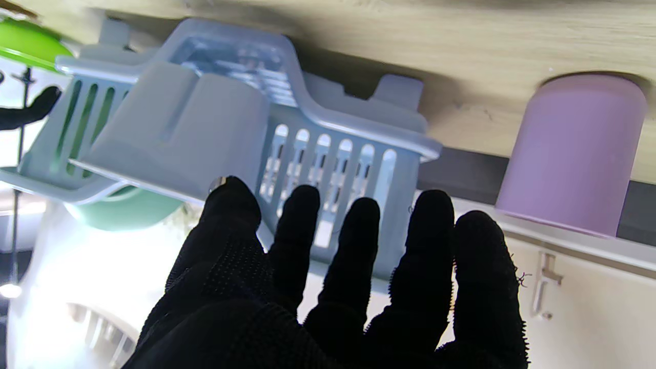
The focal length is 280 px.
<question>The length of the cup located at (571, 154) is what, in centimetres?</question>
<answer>10.6</answer>
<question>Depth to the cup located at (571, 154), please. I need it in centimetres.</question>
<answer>18.0</answer>
